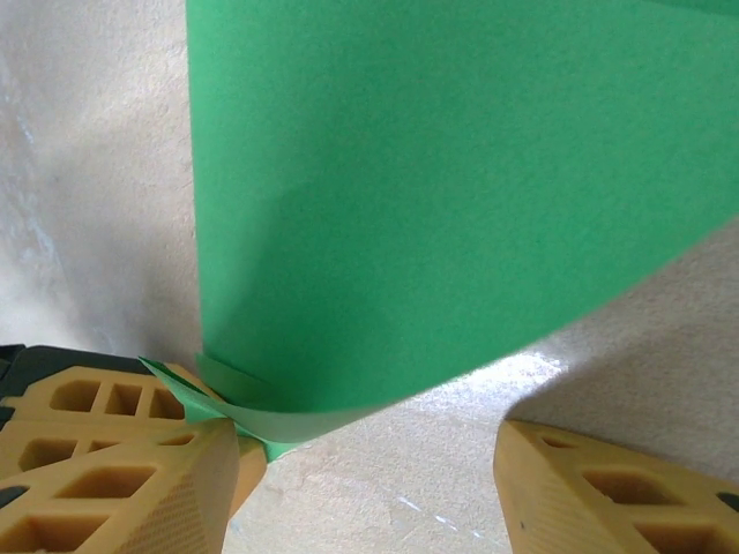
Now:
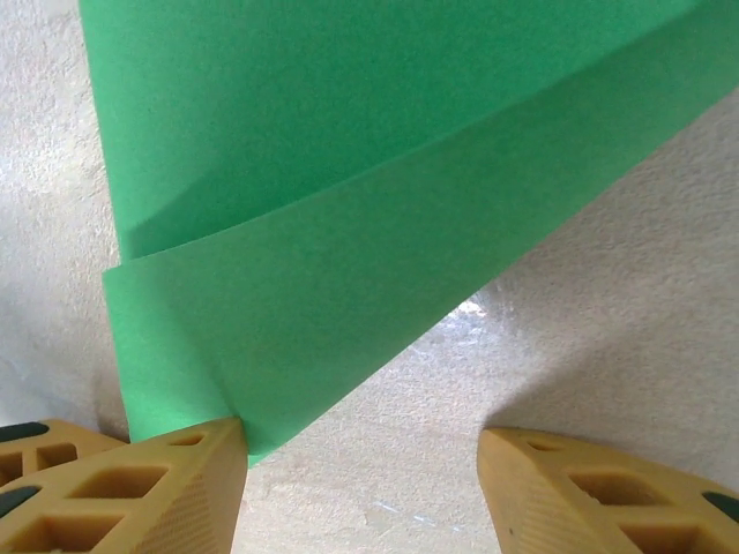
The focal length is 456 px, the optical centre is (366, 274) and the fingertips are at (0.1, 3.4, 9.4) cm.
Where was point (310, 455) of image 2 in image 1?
[342, 441]
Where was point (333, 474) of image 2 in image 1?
[361, 464]
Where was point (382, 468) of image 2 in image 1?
[407, 458]
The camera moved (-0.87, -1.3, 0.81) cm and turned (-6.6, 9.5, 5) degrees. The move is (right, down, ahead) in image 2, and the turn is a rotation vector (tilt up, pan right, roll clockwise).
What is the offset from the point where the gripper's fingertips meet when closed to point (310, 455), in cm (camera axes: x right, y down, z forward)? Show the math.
In image 1: (342, 441)
Lens distortion: small
Without the rotation = (342, 441) rotated by (6.6, -9.5, -5) degrees = (279, 391)
Disparity in y = 391 - 455 = -64 px
Pixels from centre = 391 - 274 = 117 px
Depth = (focal length × move down - pixels from centre × move ahead) / disparity = (456 × (-1.3) - 117 × 0.81) / (-64) = (-592.8 - 94.77) / (-64) = -687.57 / (-64) = 10.7 cm
Right of the camera = (x - centre x) × depth / focal length = (310 - 366) × 10.7 / 456 = -1.3 cm
Down from the camera = (y - centre y) × depth / focal length = (455 - 274) × 10.7 / 456 = 4.2 cm
Offset = (right, down, depth) - fingertips = (-1.3, 4.2, 10.7) - (0.1, 3.4, 9.4) = (-1.4, 0.8, 1.3) cm
Between the fingers? maybe
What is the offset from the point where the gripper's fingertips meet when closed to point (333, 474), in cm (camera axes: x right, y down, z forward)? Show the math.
In image 1: (361, 464)
Lens distortion: small
Without the rotation = (361, 464) rotated by (6.6, -9.5, -5) degrees = (300, 410)
Disparity in y = 410 - 474 = -64 px
Pixels from centre = 410 - 274 = 136 px
Depth = (focal length × move down - pixels from centre × move ahead) / disparity = (456 × (-1.3) - 136 × 0.81) / (-64) = (-592.8 - 110.16) / (-64) = -702.96 / (-64) = 11.0 cm
Right of the camera = (x - centre x) × depth / focal length = (333 - 366) × 11.0 / 456 = -0.8 cm
Down from the camera = (y - centre y) × depth / focal length = (474 - 274) × 11.0 / 456 = 4.8 cm
Offset = (right, down, depth) - fingertips = (-0.8, 4.8, 11.0) - (0.1, 3.4, 9.4) = (-0.9, 1.4, 1.6) cm
Between the fingers? no
